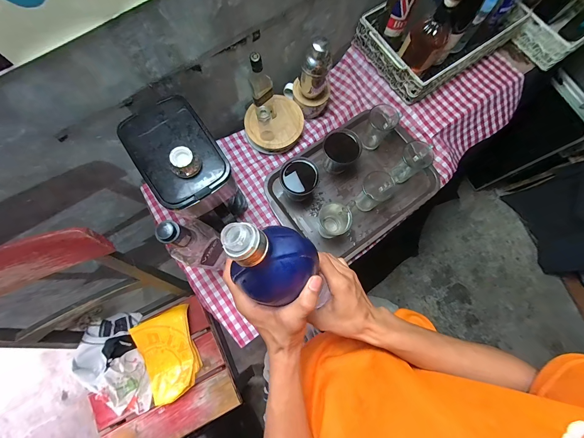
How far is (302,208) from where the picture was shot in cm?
69.2

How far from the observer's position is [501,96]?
733 mm

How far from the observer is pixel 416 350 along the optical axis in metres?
0.334

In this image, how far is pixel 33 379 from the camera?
54.54 inches

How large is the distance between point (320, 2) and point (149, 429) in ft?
3.992

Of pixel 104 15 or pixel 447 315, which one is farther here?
pixel 447 315

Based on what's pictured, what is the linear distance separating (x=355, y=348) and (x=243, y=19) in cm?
60.6

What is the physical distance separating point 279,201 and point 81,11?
480 mm

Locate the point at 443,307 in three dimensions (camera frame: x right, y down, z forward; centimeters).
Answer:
(73.6, 42.8, 127.9)

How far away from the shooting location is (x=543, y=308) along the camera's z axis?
1275mm

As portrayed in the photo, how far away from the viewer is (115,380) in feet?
2.572

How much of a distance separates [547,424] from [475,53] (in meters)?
0.801

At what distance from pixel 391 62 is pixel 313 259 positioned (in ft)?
2.137

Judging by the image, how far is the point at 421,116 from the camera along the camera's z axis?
0.717 meters

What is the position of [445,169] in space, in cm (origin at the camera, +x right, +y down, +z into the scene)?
(41.8, -13.5, 71.7)

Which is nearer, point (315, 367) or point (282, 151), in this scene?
point (315, 367)

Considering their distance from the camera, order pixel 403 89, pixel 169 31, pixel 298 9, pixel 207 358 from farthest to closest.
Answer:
pixel 207 358
pixel 403 89
pixel 298 9
pixel 169 31

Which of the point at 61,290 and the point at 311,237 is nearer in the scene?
the point at 311,237

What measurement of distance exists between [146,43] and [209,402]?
3.049ft

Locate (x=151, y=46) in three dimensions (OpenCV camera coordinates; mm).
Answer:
(-233, -287, 439)

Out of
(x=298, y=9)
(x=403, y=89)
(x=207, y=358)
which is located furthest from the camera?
(x=207, y=358)

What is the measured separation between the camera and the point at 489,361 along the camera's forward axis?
33.4cm

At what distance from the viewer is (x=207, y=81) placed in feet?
1.869
